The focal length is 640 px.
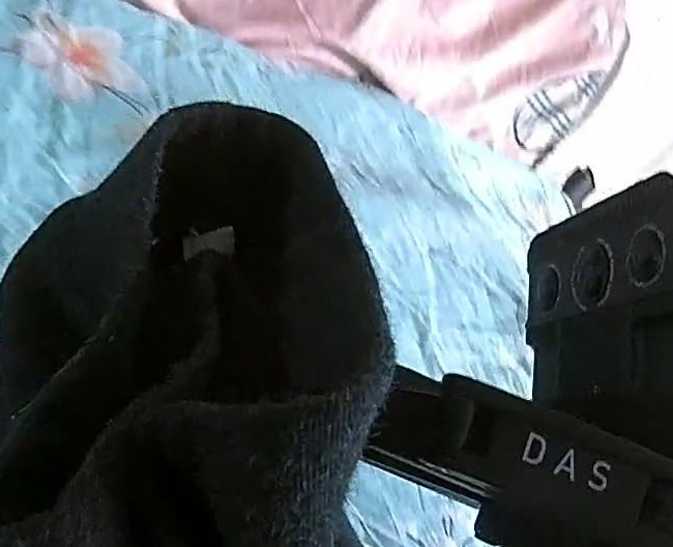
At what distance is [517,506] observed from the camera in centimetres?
12.0

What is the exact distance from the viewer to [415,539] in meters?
0.296

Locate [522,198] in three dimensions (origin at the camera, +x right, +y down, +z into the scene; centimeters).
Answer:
(25.6, -10.9, 84.8)

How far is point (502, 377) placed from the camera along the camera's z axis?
18.68 inches

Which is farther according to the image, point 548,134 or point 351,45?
point 548,134

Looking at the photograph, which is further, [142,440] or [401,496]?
[401,496]

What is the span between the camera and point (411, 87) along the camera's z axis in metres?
0.782

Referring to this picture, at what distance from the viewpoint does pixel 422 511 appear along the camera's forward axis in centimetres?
31.2

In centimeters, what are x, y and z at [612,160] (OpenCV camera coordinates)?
(69.8, -30.6, 148.3)

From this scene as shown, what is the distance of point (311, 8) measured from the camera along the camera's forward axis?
0.668 m

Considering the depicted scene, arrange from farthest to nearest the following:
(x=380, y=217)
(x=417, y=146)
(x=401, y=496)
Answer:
(x=417, y=146), (x=380, y=217), (x=401, y=496)

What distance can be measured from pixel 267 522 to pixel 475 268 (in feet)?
1.709

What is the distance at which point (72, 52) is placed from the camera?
18.54 inches

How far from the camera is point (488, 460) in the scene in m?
0.126

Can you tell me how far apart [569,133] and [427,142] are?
36.7cm

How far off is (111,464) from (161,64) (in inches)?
20.15

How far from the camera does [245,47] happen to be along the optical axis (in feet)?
2.133

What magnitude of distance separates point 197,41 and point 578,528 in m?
0.585

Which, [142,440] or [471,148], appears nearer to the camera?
[142,440]

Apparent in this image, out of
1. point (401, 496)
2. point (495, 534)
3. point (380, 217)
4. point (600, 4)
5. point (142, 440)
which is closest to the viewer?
point (142, 440)

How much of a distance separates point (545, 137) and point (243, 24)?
0.522 meters

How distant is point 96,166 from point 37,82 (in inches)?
4.11

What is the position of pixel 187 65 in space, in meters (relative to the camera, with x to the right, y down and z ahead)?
(-0.125, -0.194, 0.555)
